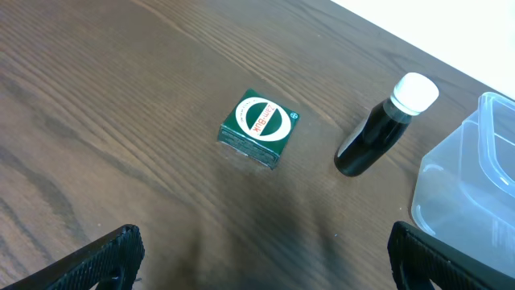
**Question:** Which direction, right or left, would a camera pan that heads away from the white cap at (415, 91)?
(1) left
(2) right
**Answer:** 1

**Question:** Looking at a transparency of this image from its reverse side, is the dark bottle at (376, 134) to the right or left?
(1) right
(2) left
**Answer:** 2

